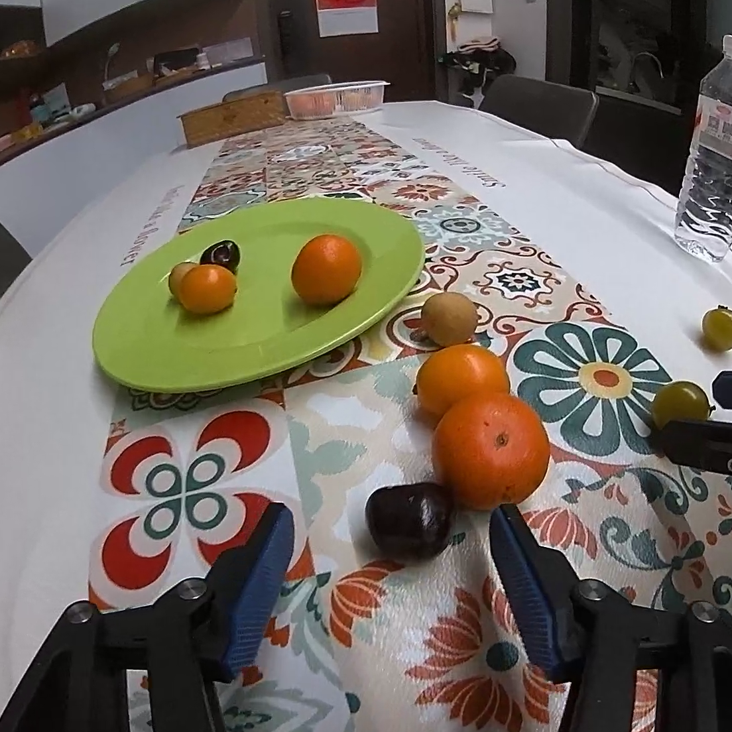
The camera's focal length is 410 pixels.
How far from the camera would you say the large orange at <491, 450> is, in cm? 12.3 centimetres
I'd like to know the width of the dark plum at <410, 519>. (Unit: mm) 27 millimetres
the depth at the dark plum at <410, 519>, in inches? 4.7 inches
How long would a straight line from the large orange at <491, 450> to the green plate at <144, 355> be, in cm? 18.3 centimetres
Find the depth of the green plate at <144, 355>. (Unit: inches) 7.5 inches
